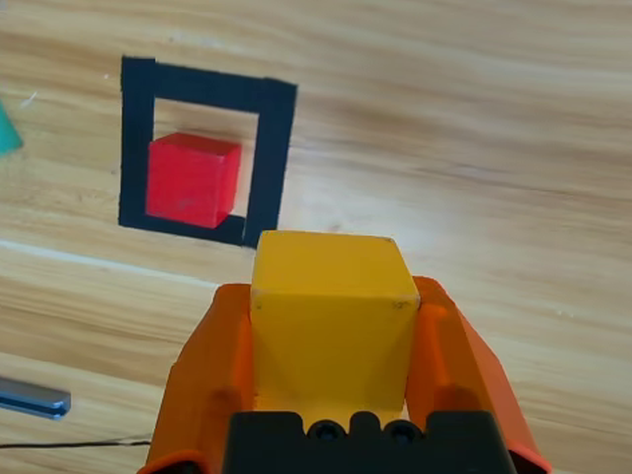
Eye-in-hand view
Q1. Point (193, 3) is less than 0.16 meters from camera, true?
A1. Nope

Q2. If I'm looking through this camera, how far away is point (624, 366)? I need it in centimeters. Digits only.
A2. 32.8

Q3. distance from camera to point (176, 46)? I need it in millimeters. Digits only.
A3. 296

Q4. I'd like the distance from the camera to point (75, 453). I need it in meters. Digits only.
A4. 0.403

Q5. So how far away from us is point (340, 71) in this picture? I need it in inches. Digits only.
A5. 11.5

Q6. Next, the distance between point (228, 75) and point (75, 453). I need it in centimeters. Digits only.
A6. 31.6

